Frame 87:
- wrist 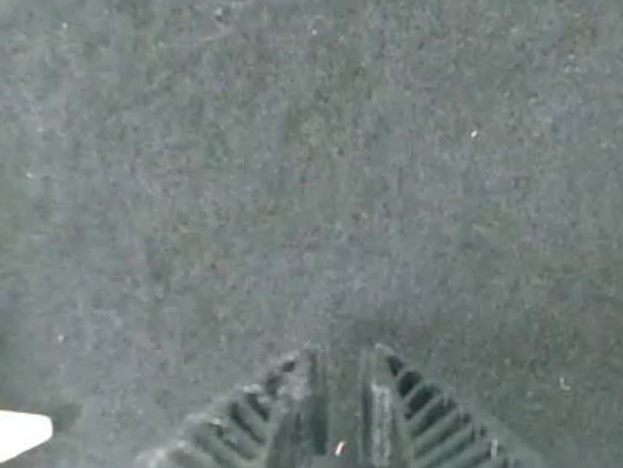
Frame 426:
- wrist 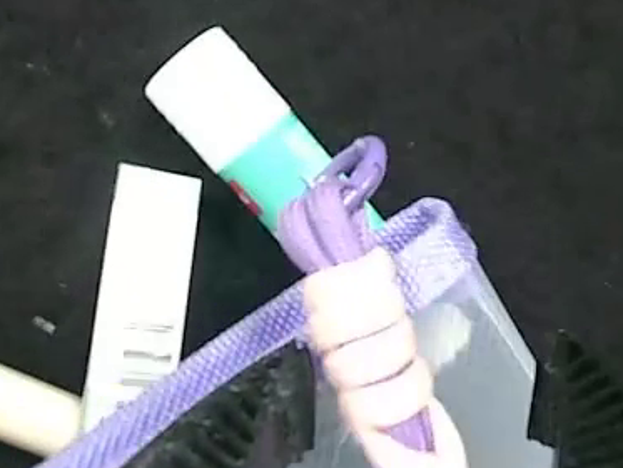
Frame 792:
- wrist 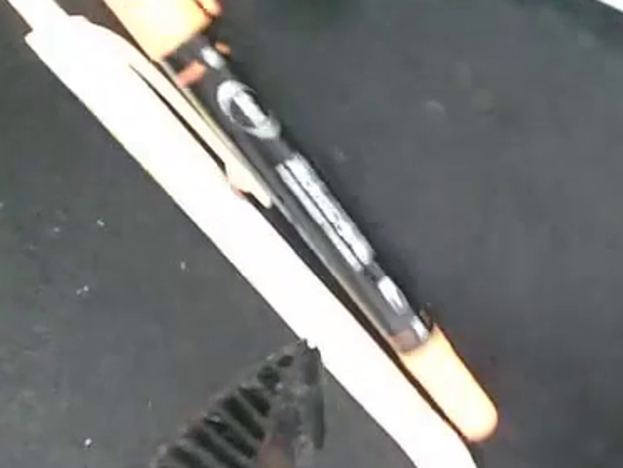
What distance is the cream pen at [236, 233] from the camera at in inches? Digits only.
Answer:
5.9
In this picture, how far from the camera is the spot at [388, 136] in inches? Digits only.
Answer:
5.6
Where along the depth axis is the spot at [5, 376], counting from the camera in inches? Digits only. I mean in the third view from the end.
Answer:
6.5
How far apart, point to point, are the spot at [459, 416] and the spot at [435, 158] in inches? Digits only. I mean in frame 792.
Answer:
2.2
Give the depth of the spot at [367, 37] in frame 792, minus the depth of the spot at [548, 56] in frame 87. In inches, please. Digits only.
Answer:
-0.8
